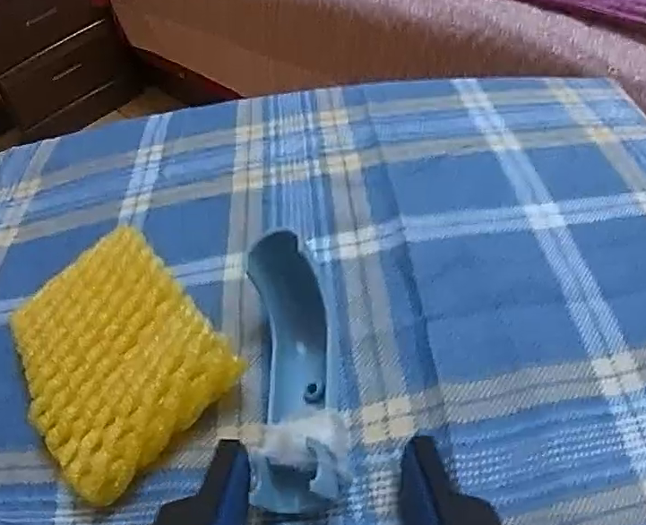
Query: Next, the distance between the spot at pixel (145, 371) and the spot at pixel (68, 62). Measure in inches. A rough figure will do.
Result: about 61 inches
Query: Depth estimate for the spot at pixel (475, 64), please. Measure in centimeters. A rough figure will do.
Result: about 61 centimeters
